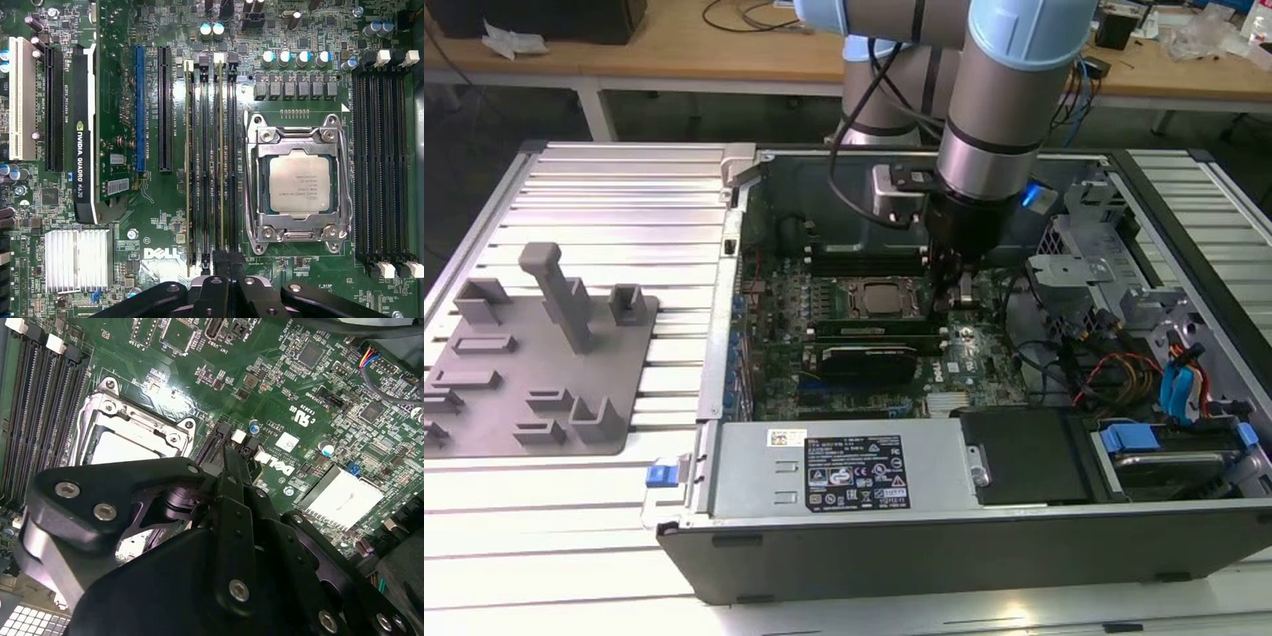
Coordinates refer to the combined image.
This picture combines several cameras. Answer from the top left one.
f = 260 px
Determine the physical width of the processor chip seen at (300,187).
0.044 m
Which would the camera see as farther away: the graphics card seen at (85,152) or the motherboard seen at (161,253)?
the motherboard
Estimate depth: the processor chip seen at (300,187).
0.187 m
